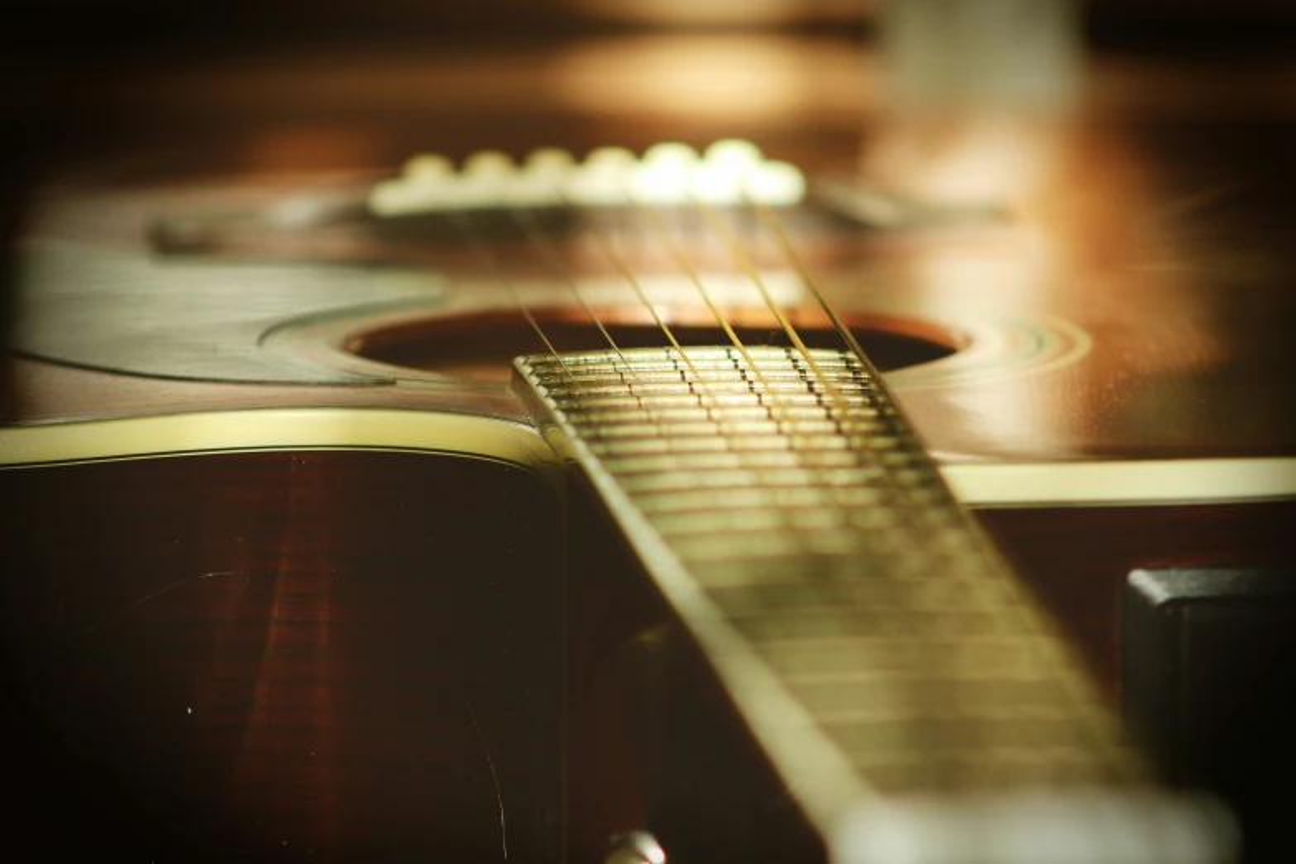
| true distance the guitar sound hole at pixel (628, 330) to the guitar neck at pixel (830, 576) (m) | 0.12 |
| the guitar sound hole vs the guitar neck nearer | guitar neck |
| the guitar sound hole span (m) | 0.11 |
